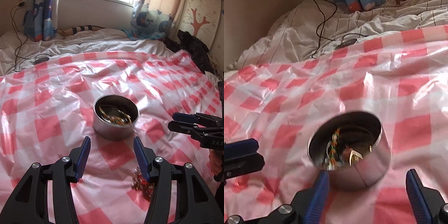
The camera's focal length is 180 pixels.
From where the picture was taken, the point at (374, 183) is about 200 mm away.
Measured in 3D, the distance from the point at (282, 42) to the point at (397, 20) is 457 mm.
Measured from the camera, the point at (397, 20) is 580 mm away.
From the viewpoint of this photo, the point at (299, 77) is 568 mm away.
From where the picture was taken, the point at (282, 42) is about 701 mm away.
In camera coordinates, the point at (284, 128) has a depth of 353 mm.
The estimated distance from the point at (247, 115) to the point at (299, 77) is 202 mm.
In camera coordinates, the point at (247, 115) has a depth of 456 mm.
